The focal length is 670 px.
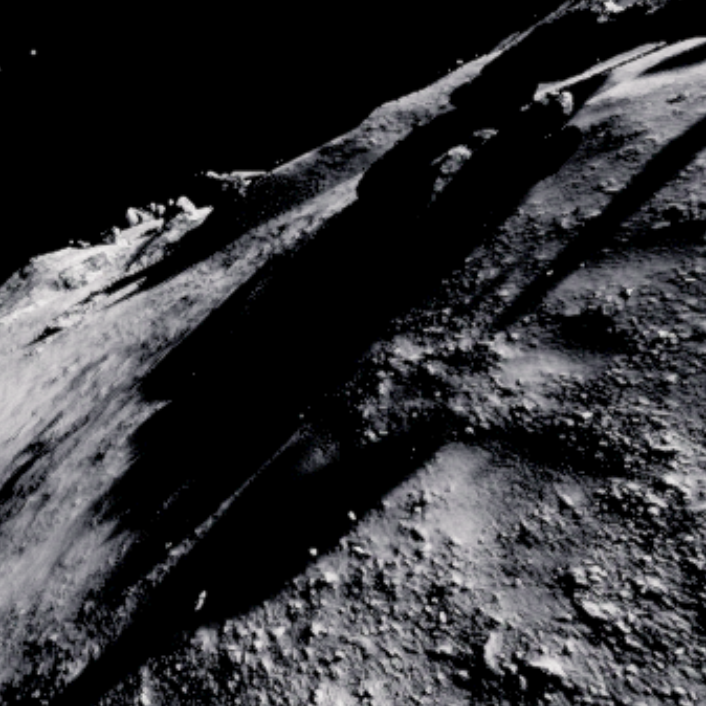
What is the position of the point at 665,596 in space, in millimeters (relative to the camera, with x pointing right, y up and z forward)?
(1322, -1047, 3152)

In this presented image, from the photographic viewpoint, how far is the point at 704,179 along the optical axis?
18.4 feet

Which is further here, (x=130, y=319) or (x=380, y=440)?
(x=130, y=319)

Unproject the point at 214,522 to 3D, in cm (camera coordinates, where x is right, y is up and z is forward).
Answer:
(-110, -132, 516)

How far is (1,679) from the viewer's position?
17.3ft

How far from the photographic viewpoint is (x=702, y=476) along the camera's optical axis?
362 centimetres

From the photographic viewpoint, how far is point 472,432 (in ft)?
15.2

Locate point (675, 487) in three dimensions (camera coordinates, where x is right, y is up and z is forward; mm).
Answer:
(1577, -663, 3628)

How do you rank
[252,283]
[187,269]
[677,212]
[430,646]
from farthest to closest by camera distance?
[187,269]
[252,283]
[677,212]
[430,646]

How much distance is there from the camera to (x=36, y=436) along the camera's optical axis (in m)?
20.4

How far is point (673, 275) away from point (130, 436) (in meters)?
7.71

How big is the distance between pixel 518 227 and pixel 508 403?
257 cm

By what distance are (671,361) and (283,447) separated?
281 centimetres

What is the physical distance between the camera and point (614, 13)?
24.9ft

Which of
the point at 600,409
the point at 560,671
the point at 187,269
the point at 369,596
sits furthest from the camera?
the point at 187,269

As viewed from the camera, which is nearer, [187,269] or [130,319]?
[130,319]

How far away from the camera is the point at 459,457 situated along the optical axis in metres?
4.47

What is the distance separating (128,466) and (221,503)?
380 centimetres

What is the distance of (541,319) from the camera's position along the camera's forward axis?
17.8 feet

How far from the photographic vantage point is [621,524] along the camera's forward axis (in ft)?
11.7

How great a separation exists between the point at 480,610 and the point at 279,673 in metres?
1.10

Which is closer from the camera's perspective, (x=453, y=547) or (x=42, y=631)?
(x=453, y=547)

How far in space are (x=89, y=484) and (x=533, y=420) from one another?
675 centimetres
